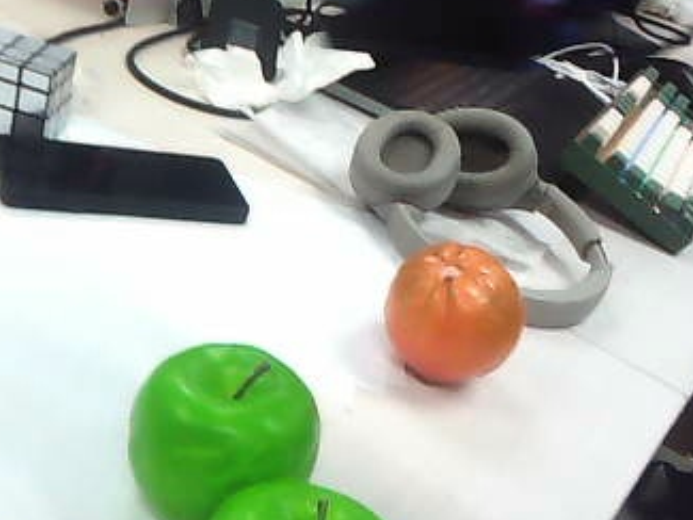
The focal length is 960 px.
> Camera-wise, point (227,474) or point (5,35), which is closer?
point (227,474)
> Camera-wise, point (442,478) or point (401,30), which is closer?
point (401,30)
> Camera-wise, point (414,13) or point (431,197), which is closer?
point (414,13)
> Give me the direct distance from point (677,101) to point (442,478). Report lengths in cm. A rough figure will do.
72 cm
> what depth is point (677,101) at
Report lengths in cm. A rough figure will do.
108 cm
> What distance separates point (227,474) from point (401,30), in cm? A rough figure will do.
18 cm
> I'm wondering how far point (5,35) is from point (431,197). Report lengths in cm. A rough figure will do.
32 cm
